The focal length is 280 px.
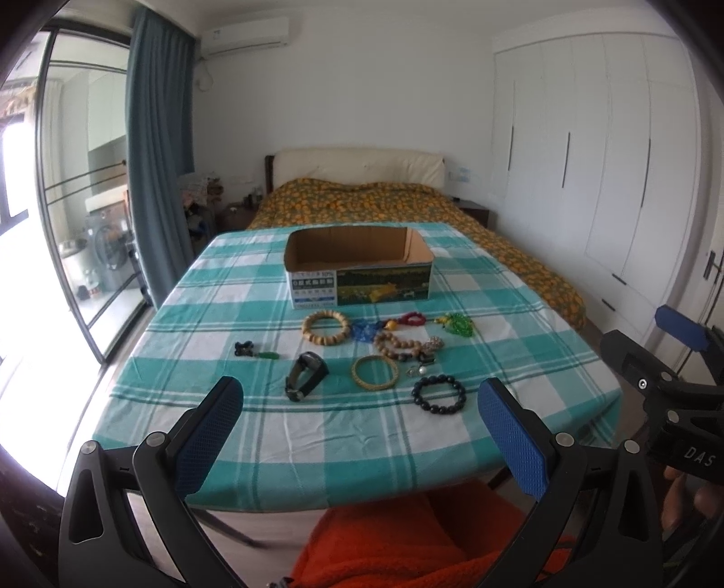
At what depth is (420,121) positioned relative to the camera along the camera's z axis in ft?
7.724

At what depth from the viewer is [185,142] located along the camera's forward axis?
2.007 m

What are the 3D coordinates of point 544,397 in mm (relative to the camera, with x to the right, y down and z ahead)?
(277, 146, 333)

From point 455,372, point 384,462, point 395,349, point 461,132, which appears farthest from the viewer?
point 461,132

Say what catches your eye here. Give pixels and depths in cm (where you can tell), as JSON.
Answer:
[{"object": "wooden bead bracelet", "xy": [326, 327]}, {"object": "black watch", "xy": [307, 376]}, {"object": "bed", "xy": [407, 203], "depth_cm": 230.1}, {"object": "gold bangle", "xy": [375, 371]}, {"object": "checked tablecloth", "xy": [260, 445], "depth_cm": 28.3}, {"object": "open cardboard box", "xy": [359, 267], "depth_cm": 49.7}]

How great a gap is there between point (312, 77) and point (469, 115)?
1.656 m

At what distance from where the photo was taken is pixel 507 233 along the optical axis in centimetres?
258.8

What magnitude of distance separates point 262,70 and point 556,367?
297.9cm

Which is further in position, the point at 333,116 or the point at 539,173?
the point at 333,116

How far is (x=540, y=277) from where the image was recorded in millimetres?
1268

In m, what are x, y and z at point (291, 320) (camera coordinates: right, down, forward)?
(-0.122, 0.039, 0.496)

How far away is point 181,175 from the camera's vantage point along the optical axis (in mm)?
2113

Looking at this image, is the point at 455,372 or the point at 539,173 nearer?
the point at 455,372

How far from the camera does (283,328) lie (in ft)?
1.569

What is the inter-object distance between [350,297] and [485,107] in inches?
121.25

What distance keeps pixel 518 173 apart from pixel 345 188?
5.653 ft

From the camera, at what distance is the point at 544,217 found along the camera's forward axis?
2.011 m

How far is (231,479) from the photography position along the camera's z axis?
0.781 ft
